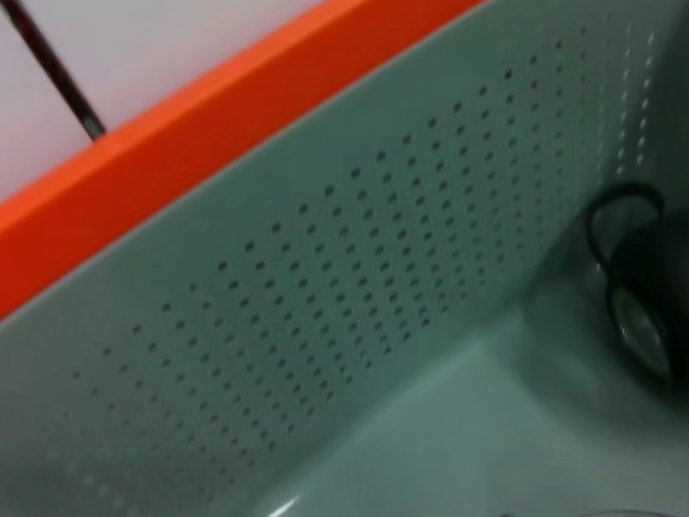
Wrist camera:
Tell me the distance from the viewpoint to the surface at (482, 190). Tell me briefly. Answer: 27.0 cm, roughly.
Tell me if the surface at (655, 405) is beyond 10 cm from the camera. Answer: yep
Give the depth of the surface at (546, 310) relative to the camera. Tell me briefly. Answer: Approximately 34.1 cm.
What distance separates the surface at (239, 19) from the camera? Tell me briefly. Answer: Somewhere near 18.8 cm.
